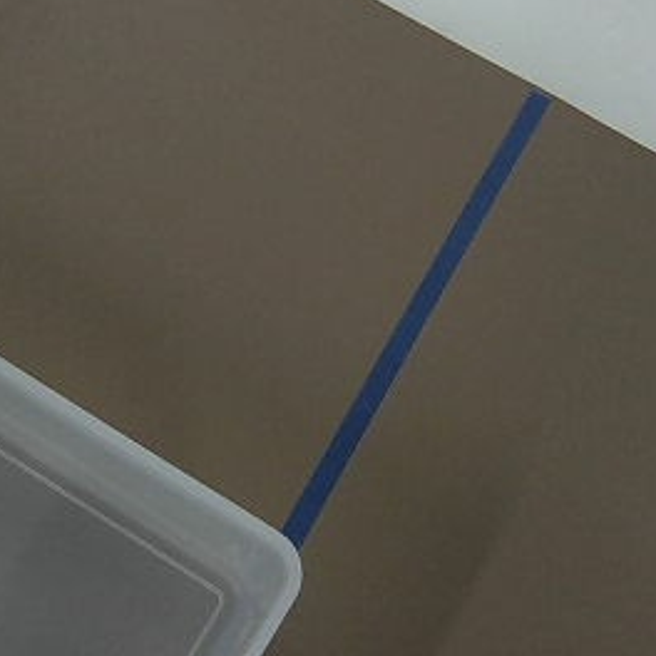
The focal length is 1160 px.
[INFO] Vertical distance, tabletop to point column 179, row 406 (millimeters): 0
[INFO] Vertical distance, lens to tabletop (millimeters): 459
